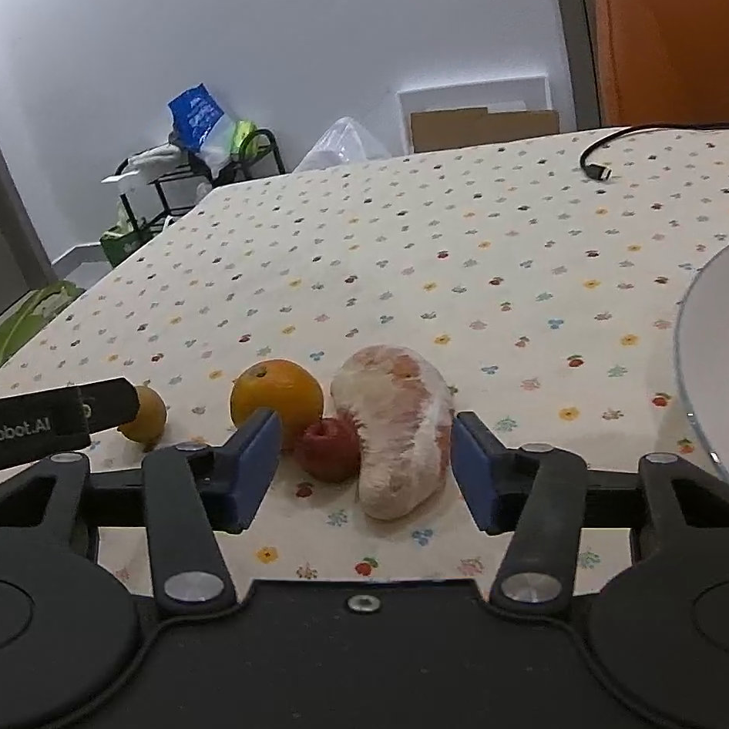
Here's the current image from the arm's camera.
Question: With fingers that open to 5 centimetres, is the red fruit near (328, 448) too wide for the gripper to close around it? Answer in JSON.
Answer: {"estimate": false}

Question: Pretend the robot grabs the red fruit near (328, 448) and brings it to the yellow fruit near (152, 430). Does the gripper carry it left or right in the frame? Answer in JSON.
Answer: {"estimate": "left"}

